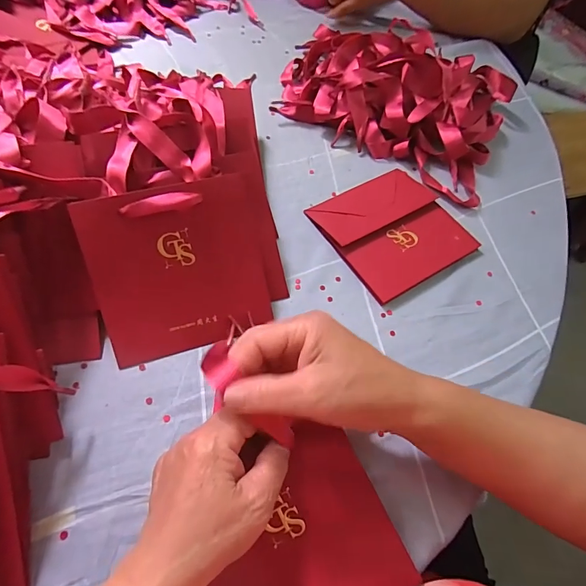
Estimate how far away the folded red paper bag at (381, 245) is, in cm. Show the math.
Endpoints: (304, 211), (479, 246)
Real size: about 19.2 cm
Size in pixels = sqrt((479 - 304)^2 + (246 - 211)^2) = 178 px
Focal length: about 380 px
Depth = focal length * real size / size in pixels = 380 * 19.2 / 178 = 41.0 cm
